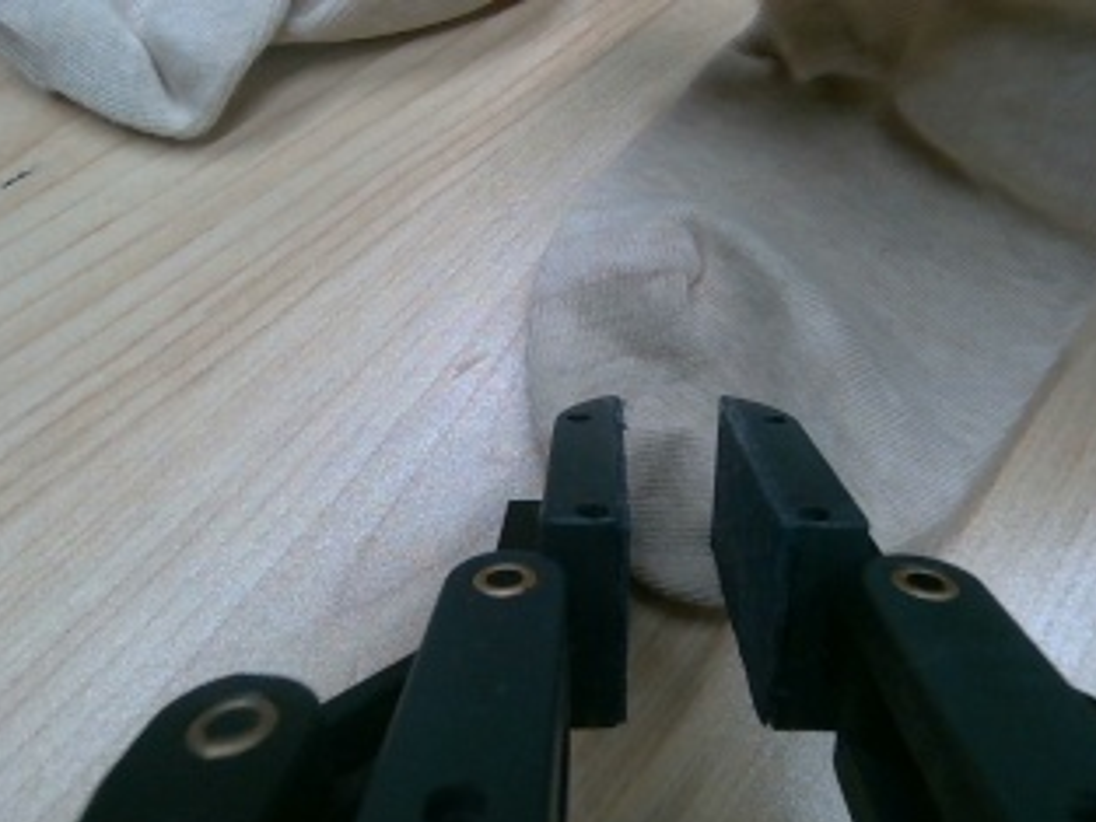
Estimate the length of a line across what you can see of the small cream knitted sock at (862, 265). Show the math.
Actual size ≈ 8.4 cm
Endpoints: (646, 134), (1044, 376)
Apparent size = √((1044 − 646)² + (376 − 134)²) = 466 px
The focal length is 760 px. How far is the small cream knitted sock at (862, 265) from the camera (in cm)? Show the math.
Distance = focal length × actual size / apparent size = 760 × 8.4 / 466 = 13.7 cm
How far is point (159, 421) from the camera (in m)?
0.12
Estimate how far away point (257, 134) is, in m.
0.15
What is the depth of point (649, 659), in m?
0.11
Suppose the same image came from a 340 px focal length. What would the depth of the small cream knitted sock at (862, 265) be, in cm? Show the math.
Distance = focal length × actual size / apparent size = 340 × 8.4 / 466 = 6.1 cm
